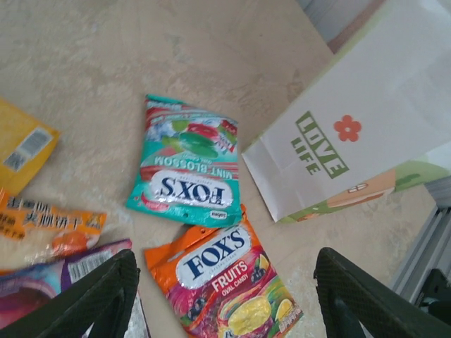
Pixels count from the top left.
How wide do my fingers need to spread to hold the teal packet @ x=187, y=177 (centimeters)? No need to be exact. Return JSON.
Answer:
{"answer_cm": 12}
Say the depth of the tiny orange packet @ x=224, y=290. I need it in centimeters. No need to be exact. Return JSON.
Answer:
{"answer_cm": 29}
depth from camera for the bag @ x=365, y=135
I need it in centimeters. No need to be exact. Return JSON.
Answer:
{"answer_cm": 25}
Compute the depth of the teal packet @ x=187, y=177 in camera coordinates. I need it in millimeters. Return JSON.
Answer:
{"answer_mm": 307}
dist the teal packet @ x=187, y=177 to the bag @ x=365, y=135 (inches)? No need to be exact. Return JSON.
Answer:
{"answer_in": 7}
